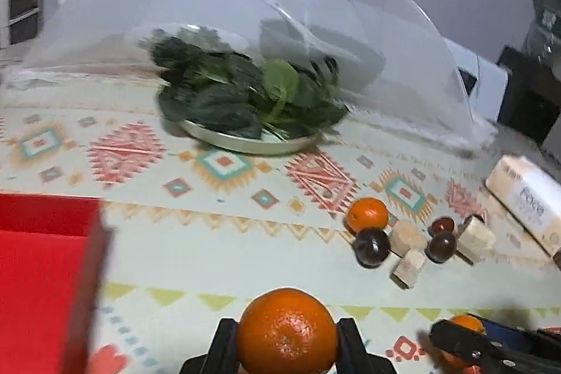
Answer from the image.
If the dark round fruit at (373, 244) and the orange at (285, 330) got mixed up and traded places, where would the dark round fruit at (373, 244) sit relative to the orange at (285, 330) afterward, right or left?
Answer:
left
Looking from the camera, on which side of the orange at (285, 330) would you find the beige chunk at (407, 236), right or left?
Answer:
right
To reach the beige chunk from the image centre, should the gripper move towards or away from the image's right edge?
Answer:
towards
